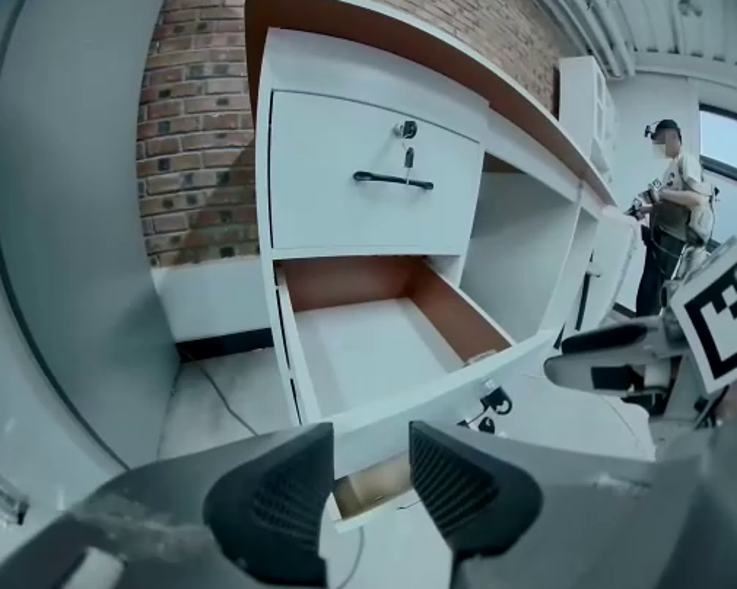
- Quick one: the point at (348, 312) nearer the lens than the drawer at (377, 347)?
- no
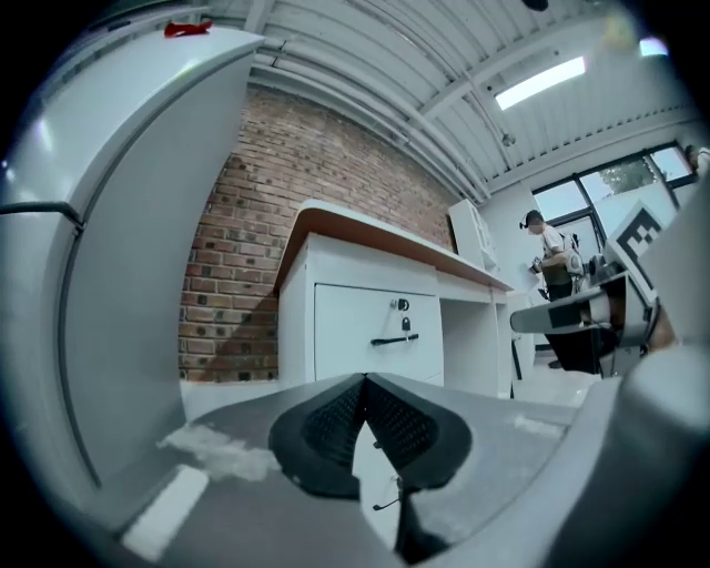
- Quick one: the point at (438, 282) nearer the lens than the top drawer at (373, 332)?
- no
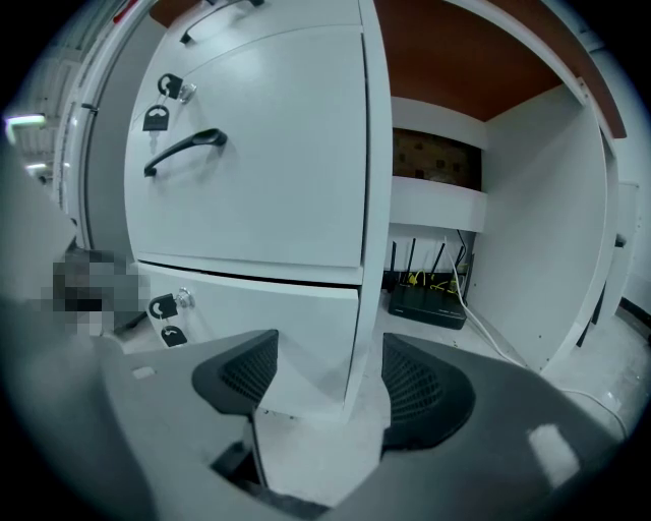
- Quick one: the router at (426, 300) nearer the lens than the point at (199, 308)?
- no
